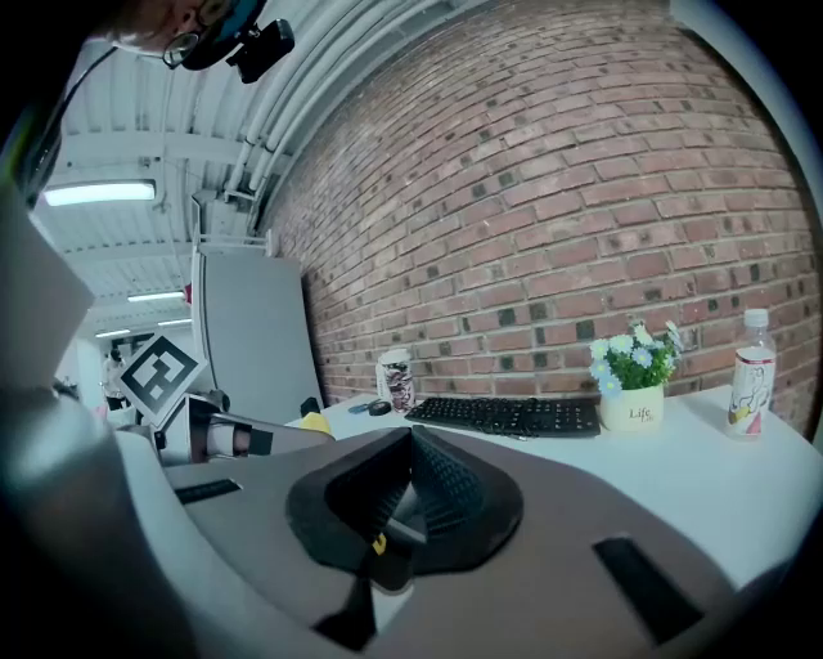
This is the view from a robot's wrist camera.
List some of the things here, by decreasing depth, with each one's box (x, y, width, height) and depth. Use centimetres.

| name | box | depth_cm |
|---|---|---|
| black computer mouse | [368, 400, 24, 16] | 57.5 |
| plastic bottle | [375, 349, 40, 63] | 52.0 |
| black keyboard | [406, 398, 195, 41] | 29.1 |

